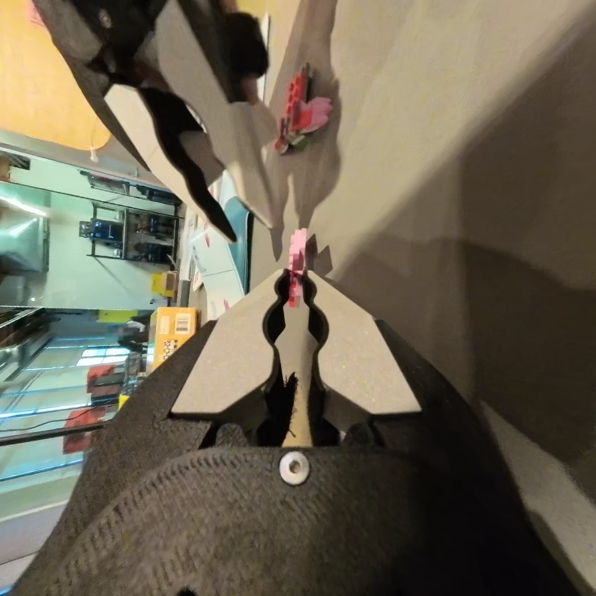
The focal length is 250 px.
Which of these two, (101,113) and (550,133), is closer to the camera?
(550,133)

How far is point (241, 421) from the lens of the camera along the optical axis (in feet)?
0.218

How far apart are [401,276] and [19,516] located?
12.093 ft

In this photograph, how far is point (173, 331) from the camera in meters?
0.402

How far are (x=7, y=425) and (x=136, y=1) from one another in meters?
6.010

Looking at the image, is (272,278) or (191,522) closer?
(191,522)

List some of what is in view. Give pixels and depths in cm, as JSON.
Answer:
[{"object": "pink plate assembly", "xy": [298, 250], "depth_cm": 13.3}]

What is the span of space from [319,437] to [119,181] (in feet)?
19.487

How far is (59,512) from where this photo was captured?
2.281 metres

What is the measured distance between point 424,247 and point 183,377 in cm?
9.8

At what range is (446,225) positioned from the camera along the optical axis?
0.306 feet

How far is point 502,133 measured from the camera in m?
0.080

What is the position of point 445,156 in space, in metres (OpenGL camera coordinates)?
(0.056, 0.054, -0.095)

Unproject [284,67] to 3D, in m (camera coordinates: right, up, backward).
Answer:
(-0.012, 0.198, -0.215)

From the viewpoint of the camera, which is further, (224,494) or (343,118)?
(343,118)

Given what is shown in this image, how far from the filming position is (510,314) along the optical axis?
0.076m

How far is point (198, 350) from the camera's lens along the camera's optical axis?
0.269 ft

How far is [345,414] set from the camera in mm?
68
